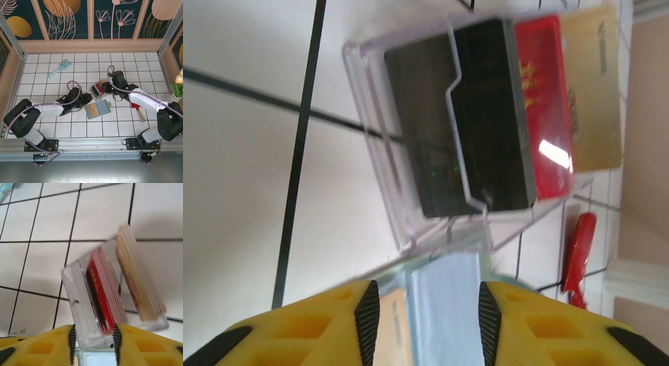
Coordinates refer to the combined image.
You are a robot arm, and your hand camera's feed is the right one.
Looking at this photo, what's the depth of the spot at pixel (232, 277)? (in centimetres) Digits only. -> 10.3
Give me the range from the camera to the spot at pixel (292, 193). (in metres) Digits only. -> 0.118
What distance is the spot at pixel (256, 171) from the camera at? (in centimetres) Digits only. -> 10.8
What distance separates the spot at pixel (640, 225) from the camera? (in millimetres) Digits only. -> 551
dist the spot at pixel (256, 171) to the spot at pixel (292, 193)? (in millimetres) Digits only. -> 15
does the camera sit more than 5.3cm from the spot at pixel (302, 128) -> yes
